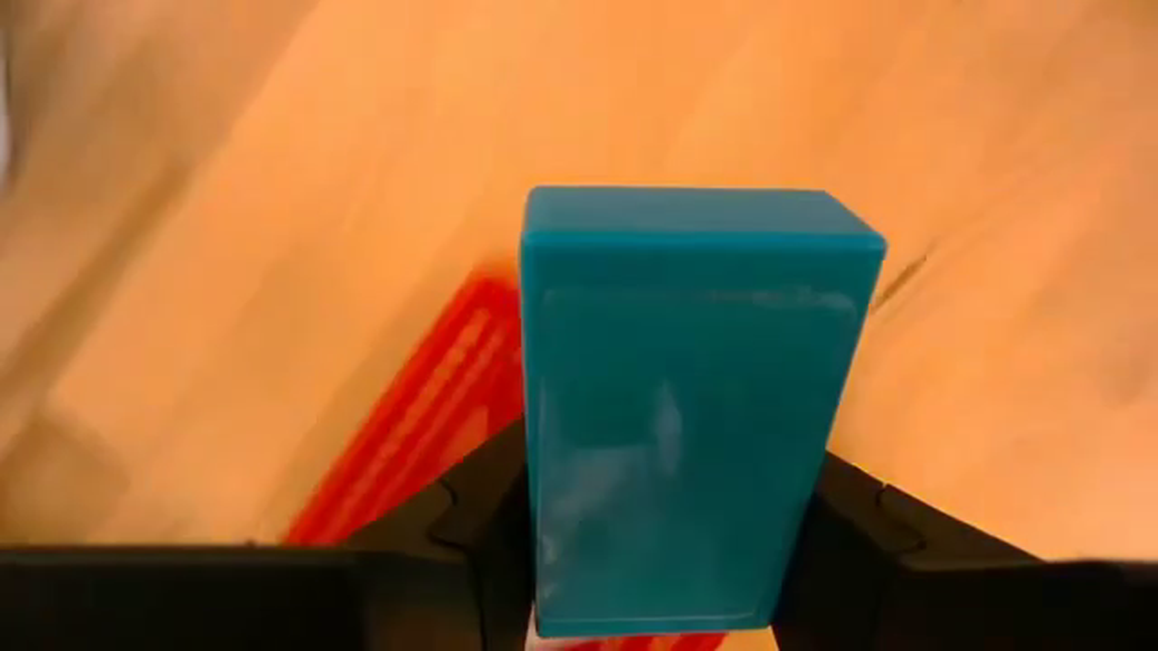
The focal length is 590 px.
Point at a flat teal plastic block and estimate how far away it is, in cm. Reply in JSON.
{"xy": [684, 407], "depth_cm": 6.5}
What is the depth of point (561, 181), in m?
0.22
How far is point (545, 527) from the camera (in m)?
0.07
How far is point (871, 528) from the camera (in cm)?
6.3
